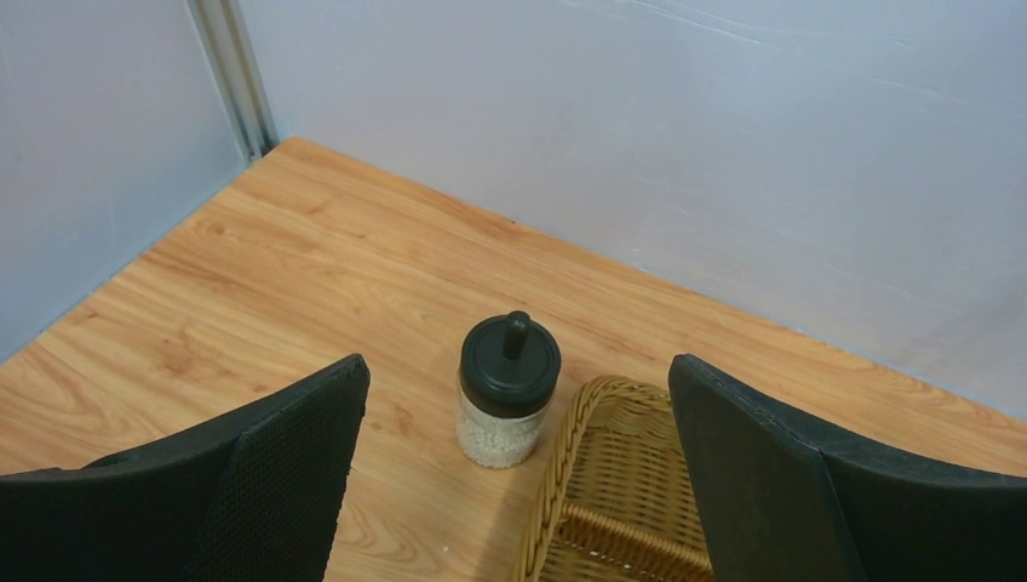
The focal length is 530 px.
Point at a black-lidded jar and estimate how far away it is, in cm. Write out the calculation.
Location: (511, 351)
Edge pixels: (459, 383), (551, 394)
Span in pixels = √((551 − 459)² + (394 − 383)²) = 93 px
Physical span ≈ 5.7 cm
Distance from the camera = focal length × physical span ÷ span in pixels = 530 × 5.7 ÷ 93 = 32.5 cm
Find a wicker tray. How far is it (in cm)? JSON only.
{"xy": [614, 530], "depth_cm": 31.0}
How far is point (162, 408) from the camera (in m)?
0.383
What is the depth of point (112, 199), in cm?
47.0
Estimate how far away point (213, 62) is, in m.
0.505
